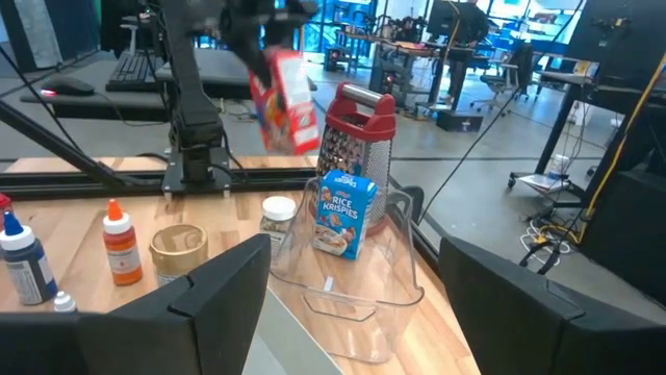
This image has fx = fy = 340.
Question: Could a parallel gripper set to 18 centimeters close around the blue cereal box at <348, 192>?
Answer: Yep

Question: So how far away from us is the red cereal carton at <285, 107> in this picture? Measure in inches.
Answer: 16.0

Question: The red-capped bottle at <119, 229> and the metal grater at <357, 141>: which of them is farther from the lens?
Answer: metal grater

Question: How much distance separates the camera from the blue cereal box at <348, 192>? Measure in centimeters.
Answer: 49.4

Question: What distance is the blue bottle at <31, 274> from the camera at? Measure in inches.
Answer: 14.9

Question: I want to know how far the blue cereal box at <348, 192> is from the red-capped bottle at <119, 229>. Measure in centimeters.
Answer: 29.8

